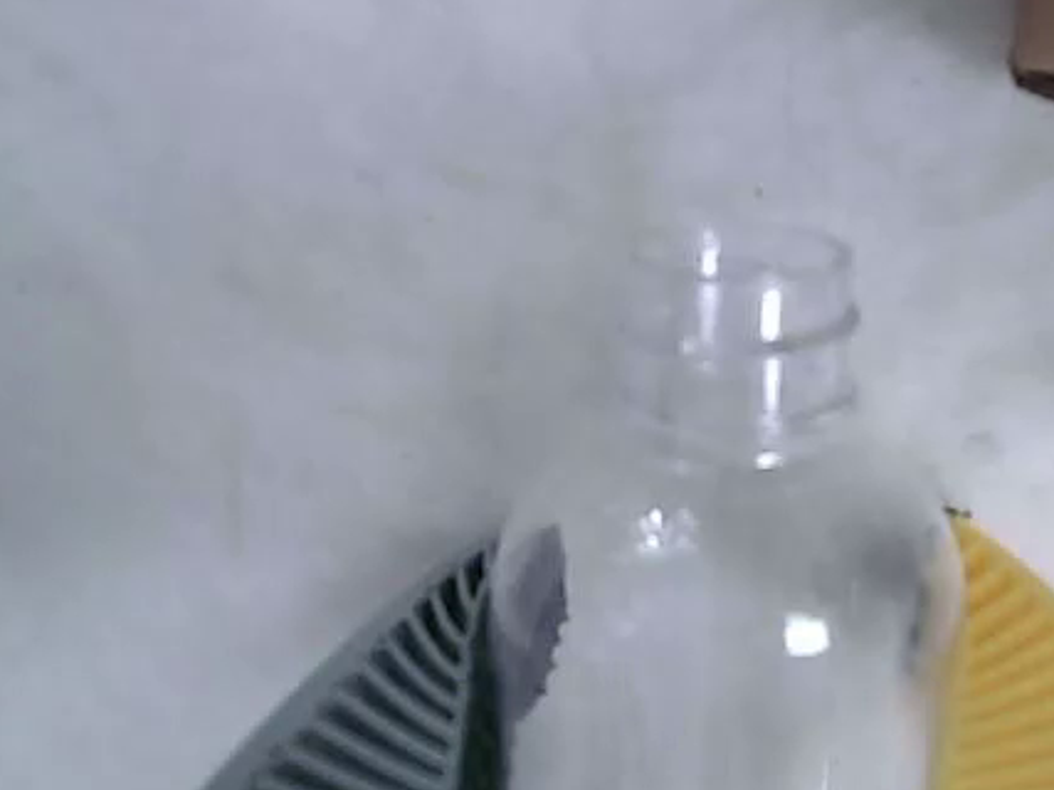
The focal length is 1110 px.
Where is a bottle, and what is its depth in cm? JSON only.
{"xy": [724, 583], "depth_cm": 12.7}
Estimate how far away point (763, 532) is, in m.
0.130
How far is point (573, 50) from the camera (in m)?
0.111
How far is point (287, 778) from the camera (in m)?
0.110
